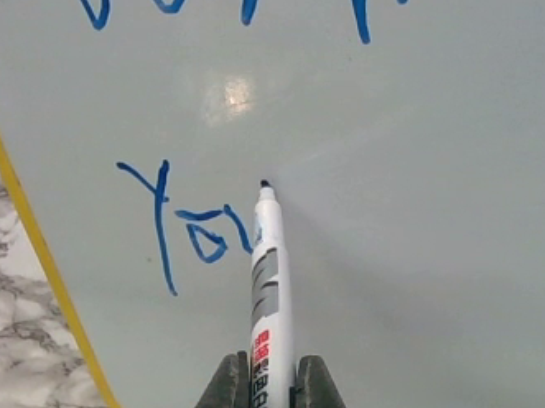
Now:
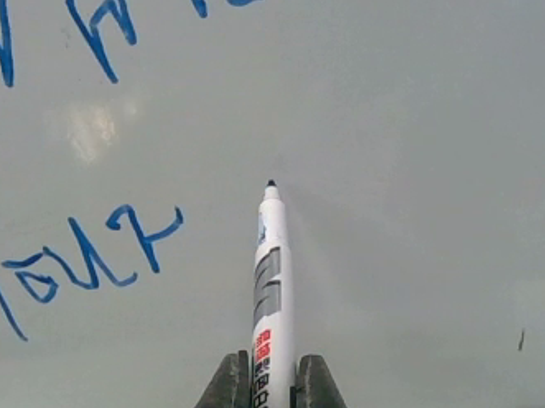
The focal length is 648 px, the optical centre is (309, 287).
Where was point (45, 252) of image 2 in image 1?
[225, 210]
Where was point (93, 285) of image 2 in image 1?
hidden
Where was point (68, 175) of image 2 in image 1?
[278, 134]
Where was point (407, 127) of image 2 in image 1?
out of view
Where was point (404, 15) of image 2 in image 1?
out of view
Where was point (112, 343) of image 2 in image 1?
hidden
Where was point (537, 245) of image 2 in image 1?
out of view
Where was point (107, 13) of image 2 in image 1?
out of view
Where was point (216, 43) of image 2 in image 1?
[502, 23]
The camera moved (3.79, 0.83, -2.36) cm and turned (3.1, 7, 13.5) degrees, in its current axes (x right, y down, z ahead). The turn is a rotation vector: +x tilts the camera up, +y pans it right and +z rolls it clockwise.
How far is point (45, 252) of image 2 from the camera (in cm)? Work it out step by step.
In image 1: (225, 210)
Lens distortion: small
Without the rotation = (225, 210) rotated by (-3.1, -7, -13.5) degrees = (132, 275)
Disparity in x = 132 - 45 = 87 px
Pixels from centre = 132 - 309 = -177 px
Depth = (focal length × move right - pixels from centre × move ahead) / disparity = (648 × 3.79 - (-177) × (-2.36)) / 87 = (2455.92 - 417.72) / 87 = 2038.2 / 87 = 23.4 cm
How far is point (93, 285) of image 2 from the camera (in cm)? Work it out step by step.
In image 1: hidden, so can't triangulate
Depth ≈ 23.7 cm
